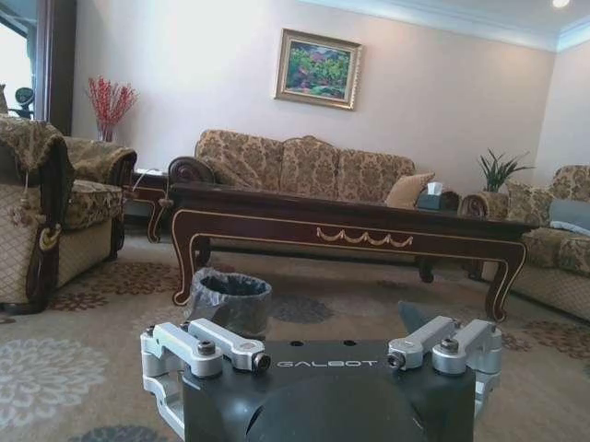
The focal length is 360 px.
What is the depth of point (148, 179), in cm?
267.1
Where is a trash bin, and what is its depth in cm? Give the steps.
Location: (246, 313)
Edge pixels: (191, 295), (270, 310)
Apparent span = sqrt((270 - 191)^2 + (310 - 295)^2) = 80 px
Physical span ≈ 21.6 cm
Distance from the camera = focal length * physical span / apparent span = 360 * 21.6 / 80 = 97.2 cm
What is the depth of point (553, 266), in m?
2.08
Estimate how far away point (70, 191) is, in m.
1.40
